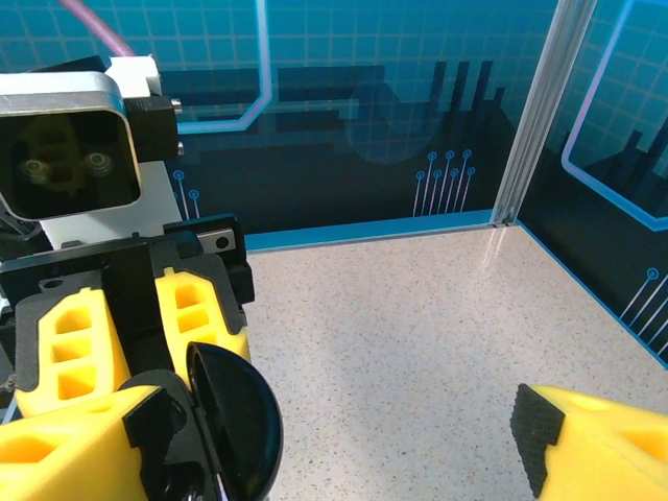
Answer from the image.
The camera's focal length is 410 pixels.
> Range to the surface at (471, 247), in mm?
775 millimeters
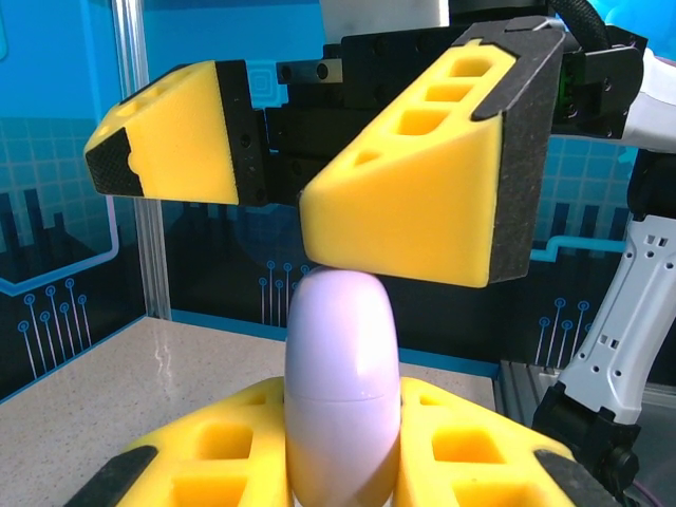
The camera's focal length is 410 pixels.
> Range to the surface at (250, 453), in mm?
64 millimeters
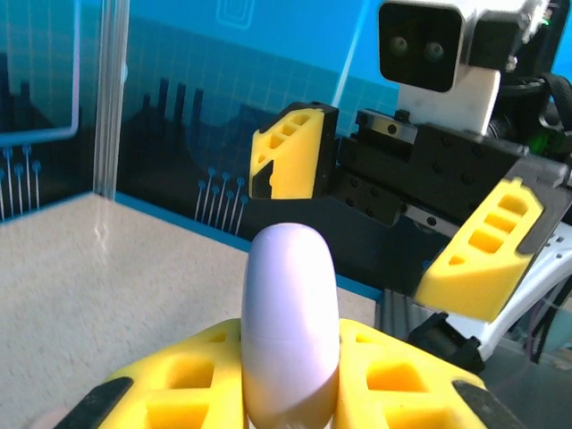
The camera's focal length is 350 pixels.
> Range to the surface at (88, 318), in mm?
491 millimeters
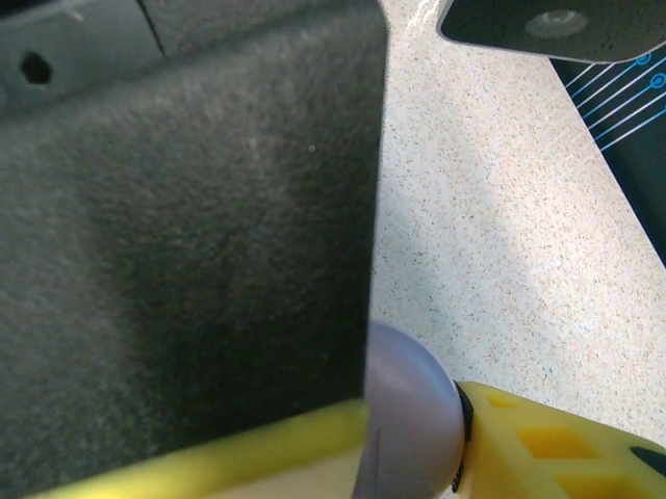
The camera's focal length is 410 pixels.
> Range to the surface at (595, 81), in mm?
569 millimeters
